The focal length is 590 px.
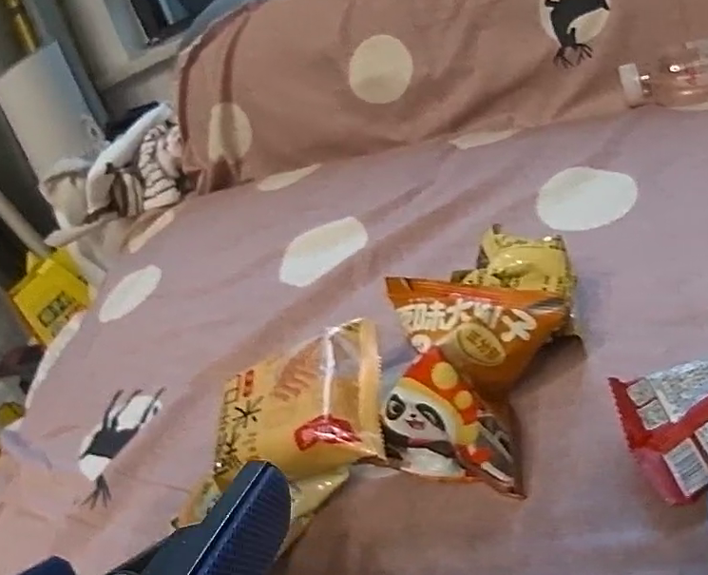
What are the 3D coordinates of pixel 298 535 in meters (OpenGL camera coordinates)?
(-0.030, -0.113, -0.255)

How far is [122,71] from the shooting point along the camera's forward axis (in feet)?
4.011

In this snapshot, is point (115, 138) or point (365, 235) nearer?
point (365, 235)

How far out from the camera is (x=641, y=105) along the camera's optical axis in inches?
17.75

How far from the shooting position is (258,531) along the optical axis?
0.330 feet

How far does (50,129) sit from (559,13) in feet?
3.121

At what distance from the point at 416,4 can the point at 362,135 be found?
0.482 feet

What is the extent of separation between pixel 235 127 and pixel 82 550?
477mm

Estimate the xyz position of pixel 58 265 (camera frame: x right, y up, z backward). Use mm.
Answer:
(-488, 37, -871)

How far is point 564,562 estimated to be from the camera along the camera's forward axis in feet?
0.633

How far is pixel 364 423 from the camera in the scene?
0.800 ft

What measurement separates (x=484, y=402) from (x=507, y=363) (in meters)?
0.020

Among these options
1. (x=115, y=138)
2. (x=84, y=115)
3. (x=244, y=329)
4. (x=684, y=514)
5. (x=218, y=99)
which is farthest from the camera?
(x=84, y=115)

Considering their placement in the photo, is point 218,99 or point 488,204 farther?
point 218,99

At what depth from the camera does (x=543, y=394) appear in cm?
26.0

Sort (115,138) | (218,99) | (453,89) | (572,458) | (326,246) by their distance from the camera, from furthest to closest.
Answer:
(115,138) > (218,99) > (453,89) > (326,246) > (572,458)

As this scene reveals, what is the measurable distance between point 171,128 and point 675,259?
62.2cm

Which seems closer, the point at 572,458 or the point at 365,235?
the point at 572,458

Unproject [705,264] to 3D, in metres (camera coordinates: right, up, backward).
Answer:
(0.189, 0.014, -0.277)

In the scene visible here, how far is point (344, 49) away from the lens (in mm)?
570

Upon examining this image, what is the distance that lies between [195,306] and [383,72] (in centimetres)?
29.6

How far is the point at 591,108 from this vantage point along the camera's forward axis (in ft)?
1.642

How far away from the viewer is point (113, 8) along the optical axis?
1171mm
